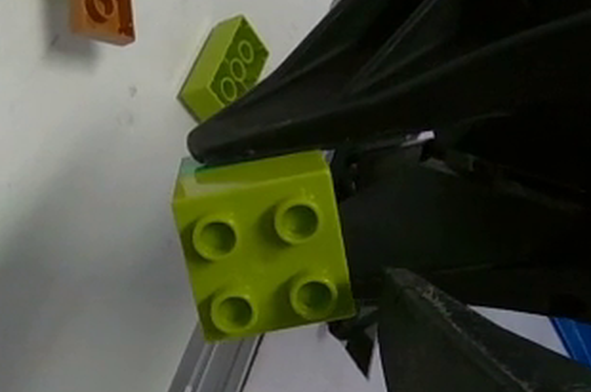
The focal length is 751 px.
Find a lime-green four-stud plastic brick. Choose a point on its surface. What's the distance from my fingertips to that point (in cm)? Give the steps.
Where the fingertips would meet: at (170, 284), depth ≈ 14.9 cm
Lime-green four-stud plastic brick: at (260, 242), depth ≈ 14.8 cm
Ahead = object depth − fingertip depth = 14.8 − 14.9 = -0.1 cm
Right of the fingertips ≈ 1.8 cm
Down from the fingertips ≈ -0.8 cm
Total distance = √(ahead² + right² + down²) = √((-0.1)² + 1.8² + (-0.8)²) = 2.0 cm
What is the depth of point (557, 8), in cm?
16.0
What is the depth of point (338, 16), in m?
0.19
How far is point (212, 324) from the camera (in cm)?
15.2
